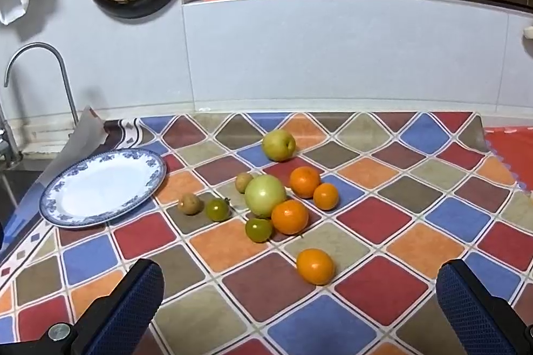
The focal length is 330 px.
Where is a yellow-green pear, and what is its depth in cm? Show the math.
Position in the image: (278, 144)
Opposite edges: (264, 154), (293, 137)
Span in the image = √((293 - 264)² + (154 - 137)²) = 34 px
True span ≈ 5.0 cm
Depth = focal length · true span / span in the image = 330 · 5.0 / 34 = 48.5 cm
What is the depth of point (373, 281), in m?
0.300
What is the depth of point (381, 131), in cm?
55.2
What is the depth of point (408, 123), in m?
0.548
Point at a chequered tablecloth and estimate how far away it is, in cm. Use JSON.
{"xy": [382, 223], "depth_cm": 37.4}
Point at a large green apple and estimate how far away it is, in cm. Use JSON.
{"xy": [266, 196], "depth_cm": 37.1}
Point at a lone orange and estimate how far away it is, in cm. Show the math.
Position in the image: (315, 266)
Opposite edges: (300, 251), (330, 281)
Span in the image = √((330 - 300)² + (281 - 251)²) = 42 px
True span ≈ 3.9 cm
Depth = focal length · true span / span in the image = 330 · 3.9 / 42 = 30.6 cm
